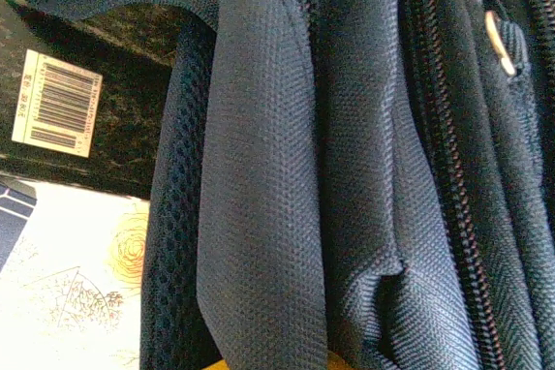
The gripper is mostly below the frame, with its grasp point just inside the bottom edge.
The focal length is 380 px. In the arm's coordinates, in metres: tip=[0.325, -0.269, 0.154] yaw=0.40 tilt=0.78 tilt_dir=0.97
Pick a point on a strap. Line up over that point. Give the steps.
Strap: pixel (262, 238)
Spot straight below the gripper: (125, 283)
Gap right in the image ≈ -0.018 m (as if seen from straight overhead; perspective puts the point's pixel right of the landing spot)
Gap up in the image ≈ 0.035 m
Image right, in the arm's axes = (cos(yaw), sin(yaw)) = (cos(0.40), sin(0.40)) = (0.921, 0.389)
Image up, in the arm's axes = (-sin(yaw), cos(yaw)) = (-0.389, 0.921)
Move = gap right × image right + gap up × image up = -0.018 × (0.921, 0.389) + 0.035 × (-0.389, 0.921) = (-0.030, 0.025) m
New position = tip + move = (0.325, -0.269) + (-0.030, 0.025) = (0.295, -0.244) m
Length of the move = √((-0.030)² + 0.025²) = 0.039 m
Already lined up (within 0.02 m)? 0.039 ≥ 0.02, so no
